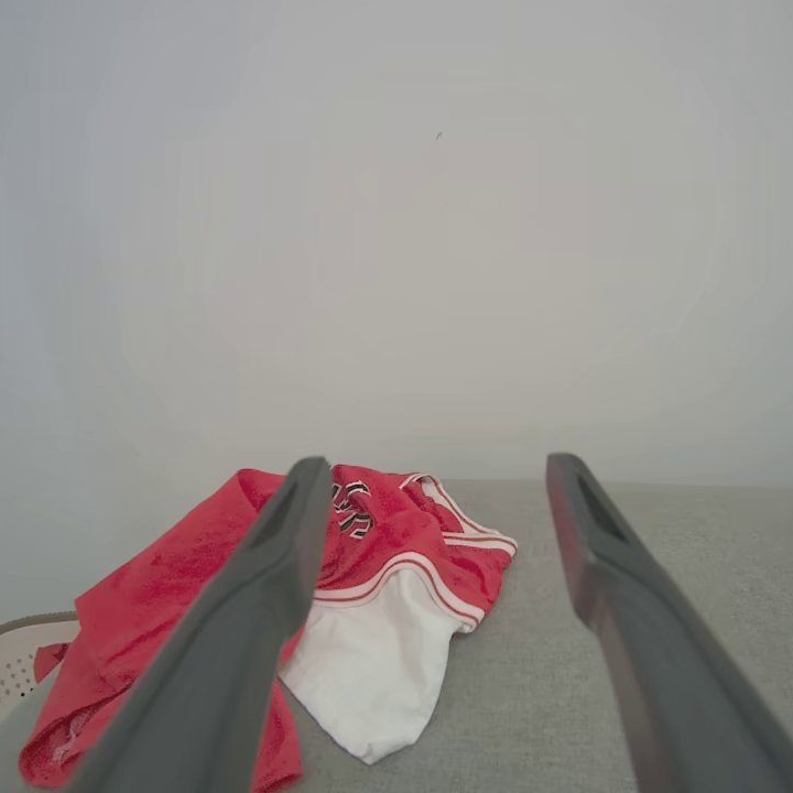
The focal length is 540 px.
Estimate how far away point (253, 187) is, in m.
0.576
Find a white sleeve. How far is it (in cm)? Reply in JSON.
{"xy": [362, 673], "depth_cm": 29.0}
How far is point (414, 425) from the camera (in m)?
0.663
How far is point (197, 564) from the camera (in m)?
0.323
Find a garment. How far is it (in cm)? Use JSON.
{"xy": [397, 530], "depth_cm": 36.0}
